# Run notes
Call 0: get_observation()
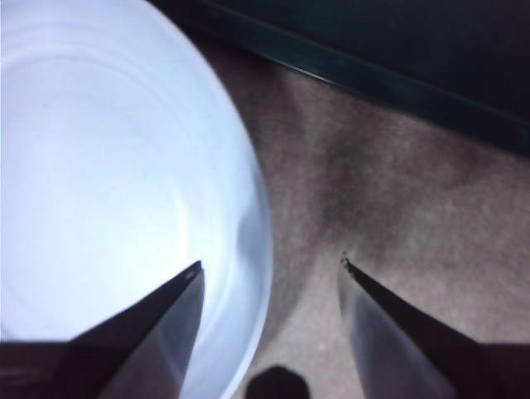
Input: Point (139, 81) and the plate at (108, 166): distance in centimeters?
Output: ~3.9 cm
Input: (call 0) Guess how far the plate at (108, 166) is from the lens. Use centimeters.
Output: ~16.1 cm
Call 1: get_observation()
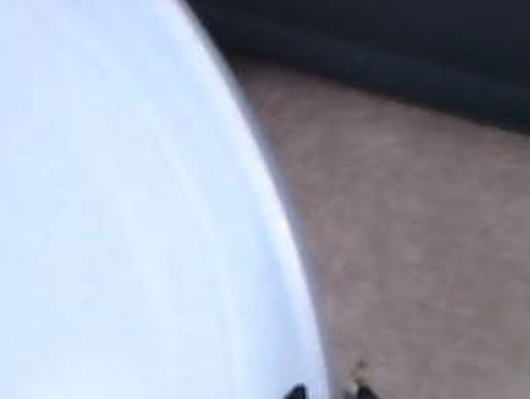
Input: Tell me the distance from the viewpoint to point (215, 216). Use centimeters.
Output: ~14.7 cm
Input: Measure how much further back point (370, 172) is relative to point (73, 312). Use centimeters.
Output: ~13.0 cm
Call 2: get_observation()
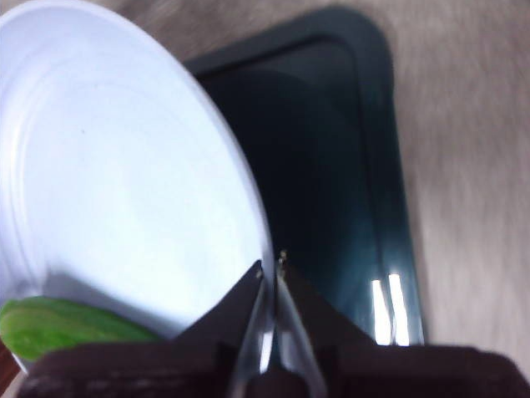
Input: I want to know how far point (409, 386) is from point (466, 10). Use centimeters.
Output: ~13.7 cm
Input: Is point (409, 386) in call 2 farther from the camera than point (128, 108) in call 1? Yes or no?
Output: no
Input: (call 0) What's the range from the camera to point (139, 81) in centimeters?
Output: ~15.1 cm
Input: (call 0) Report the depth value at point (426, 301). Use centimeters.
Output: ~13.6 cm
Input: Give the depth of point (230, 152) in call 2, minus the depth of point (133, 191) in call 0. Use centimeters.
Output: -4.3 cm
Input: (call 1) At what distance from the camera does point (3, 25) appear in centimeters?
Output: ~15.7 cm
